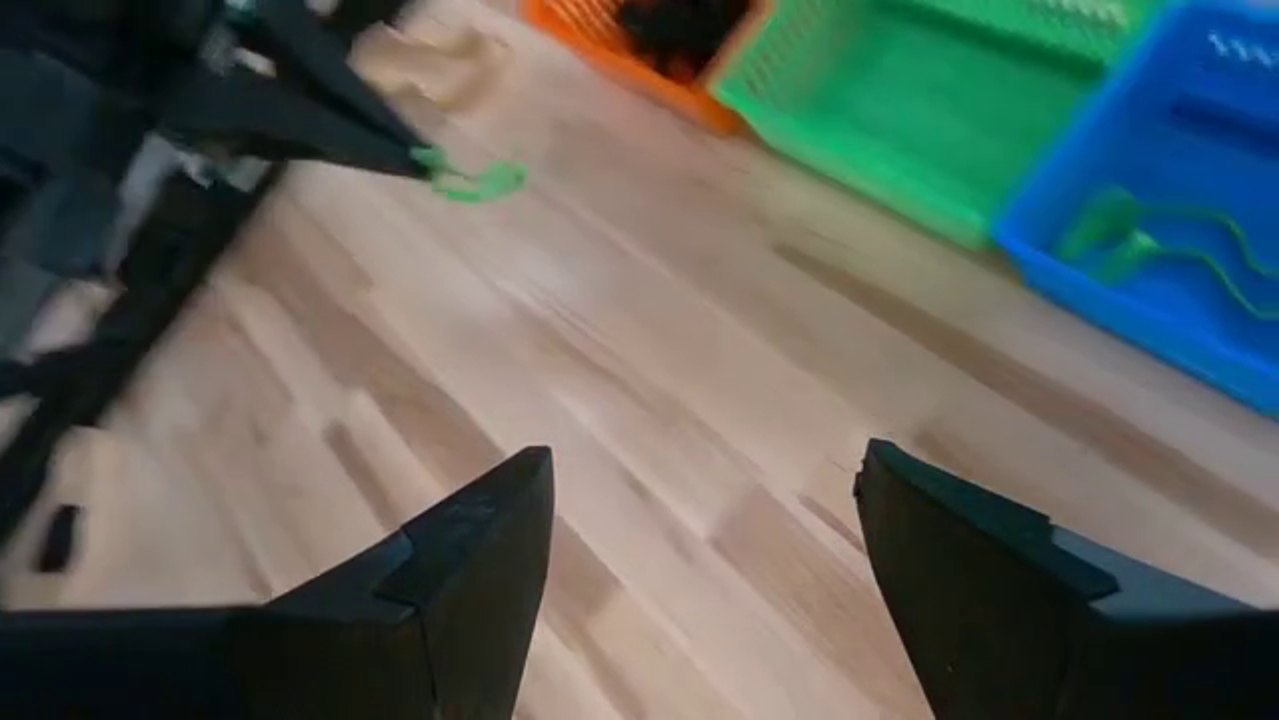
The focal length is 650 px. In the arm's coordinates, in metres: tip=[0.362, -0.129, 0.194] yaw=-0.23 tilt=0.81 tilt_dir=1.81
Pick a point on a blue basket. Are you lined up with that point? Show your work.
Blue basket: at (1170, 141)
Going straight down, the gripper lands at: (878, 549)
Offset right in the picture ~ 0.137 m
Offset up in the picture ~ 0.160 m
Picture right, in the arm's axes = (cos(yaw), sin(yaw)) = (cos(-0.23), sin(-0.23)) = (0.974, -0.228)
Picture up, in the arm's axes = (-sin(yaw), cos(yaw)) = (0.228, 0.974)
Move = offset right * picture right + offset up * picture up = 0.137 * (0.974, -0.228) + 0.160 * (0.228, 0.974) = (0.170, 0.125) m
Goal = tip + move = (0.362, -0.129) + (0.170, 0.125) = (0.532, -0.004) m
Distance to move = sqrt(0.170**2 + 0.125**2) = 0.211 m
Lined up (within 0.02 m)? 0.211 >= 0.02, so no
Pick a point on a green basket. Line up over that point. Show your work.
Green basket: at (912, 93)
Going straight down, the gripper lands at: (878, 549)
Offset right in the picture ~ 0.043 m
Offset up in the picture ~ 0.221 m
Picture right, in the arm's axes = (cos(yaw), sin(yaw)) = (cos(-0.23), sin(-0.23)) = (0.974, -0.228)
Picture up, in the arm's axes = (-sin(yaw), cos(yaw)) = (0.228, 0.974)
Move = offset right * picture right + offset up * picture up = 0.043 * (0.974, -0.228) + 0.221 * (0.228, 0.974) = (0.092, 0.205) m
Goal = tip + move = (0.362, -0.129) + (0.092, 0.205) = (0.454, 0.076) m
Distance to move = sqrt(0.092**2 + 0.205**2) = 0.225 m
Lined up before the move (within 0.02 m)? 0.225 >= 0.02, so no
